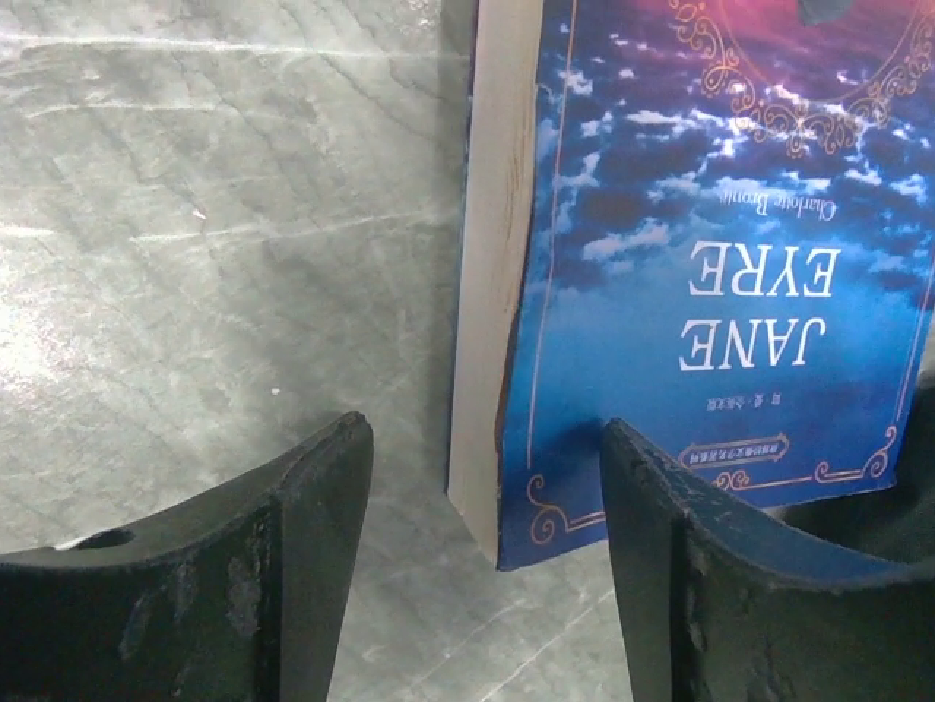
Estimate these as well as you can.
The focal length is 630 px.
Operator: Side offset from my fingertips to the cover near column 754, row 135?
A. right by 6 cm
B. left by 6 cm
Robot: A.
Operator: What's the approach-axis offset to the cover from the fingertips?
A. 5 cm
B. 9 cm
C. 14 cm
D. 3 cm
Robot: A.
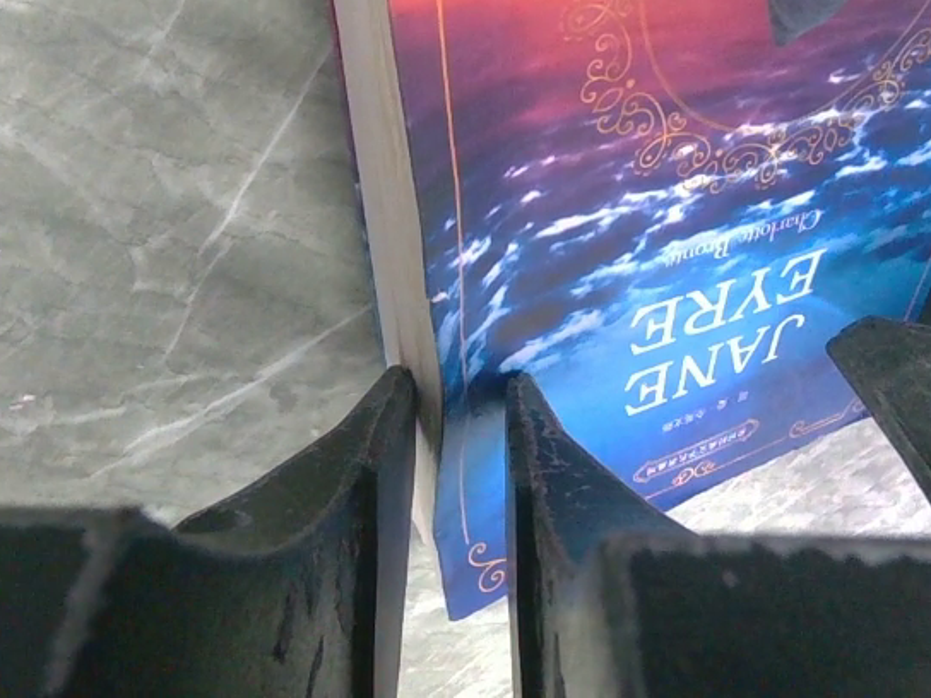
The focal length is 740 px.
Operator: Side offset from my fingertips to the cover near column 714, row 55?
A. left by 4 cm
B. right by 4 cm
Robot: B.
